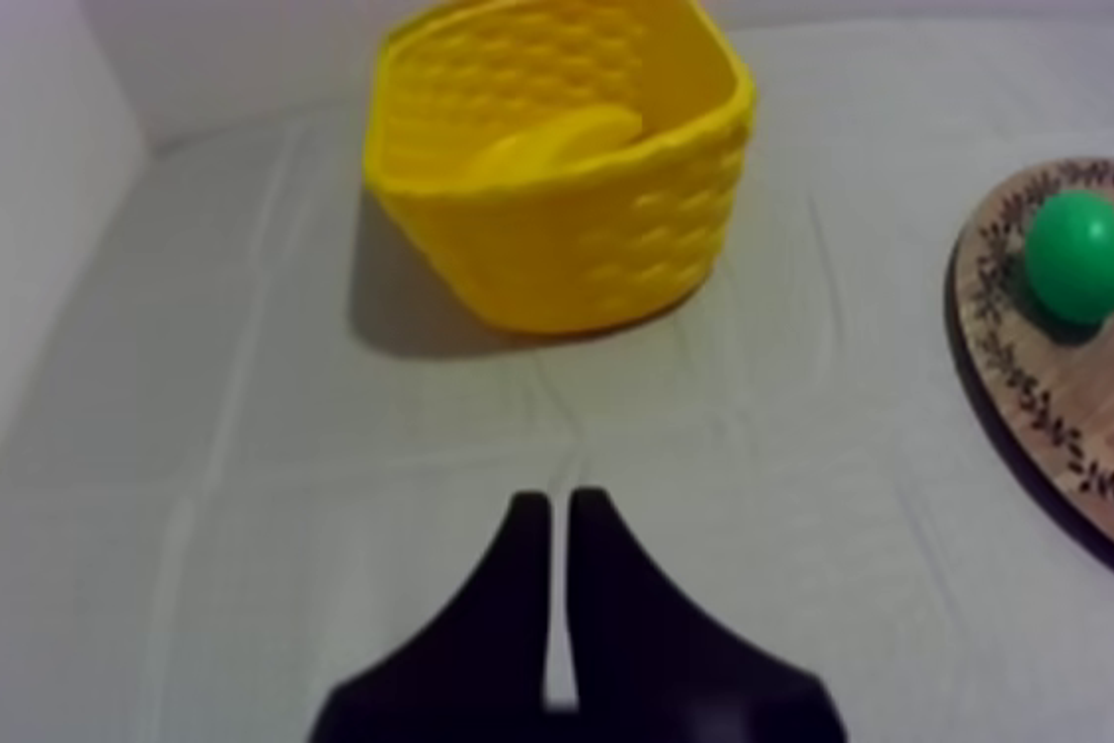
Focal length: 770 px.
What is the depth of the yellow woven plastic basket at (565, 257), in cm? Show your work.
Actual size: about 18.0 cm
Edges: (364, 167), (743, 167)
Apparent size = 743 - 364 = 379 px
Depth = focal length * actual size / apparent size = 770 * 18.0 / 379 = 36.6 cm
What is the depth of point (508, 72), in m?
0.49
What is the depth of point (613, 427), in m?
0.36
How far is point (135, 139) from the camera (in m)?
0.64
